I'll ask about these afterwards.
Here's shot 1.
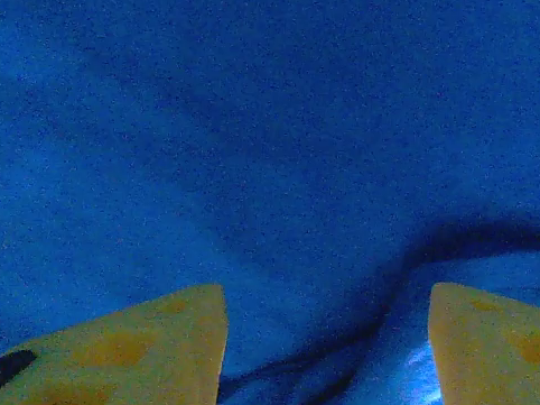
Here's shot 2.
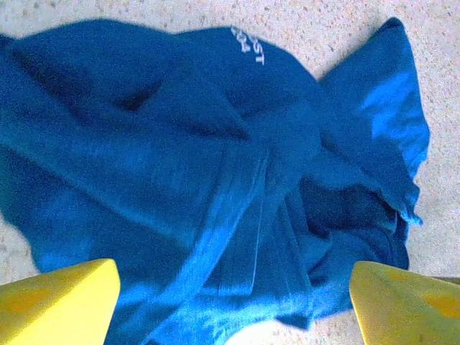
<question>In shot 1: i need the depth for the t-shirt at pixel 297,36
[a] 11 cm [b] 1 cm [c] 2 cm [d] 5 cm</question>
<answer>a</answer>
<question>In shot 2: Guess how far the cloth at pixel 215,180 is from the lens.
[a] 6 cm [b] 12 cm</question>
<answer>b</answer>
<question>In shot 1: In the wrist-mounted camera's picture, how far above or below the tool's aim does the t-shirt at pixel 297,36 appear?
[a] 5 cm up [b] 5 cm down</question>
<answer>a</answer>
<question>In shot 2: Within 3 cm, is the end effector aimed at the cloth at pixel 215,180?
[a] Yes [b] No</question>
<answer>a</answer>
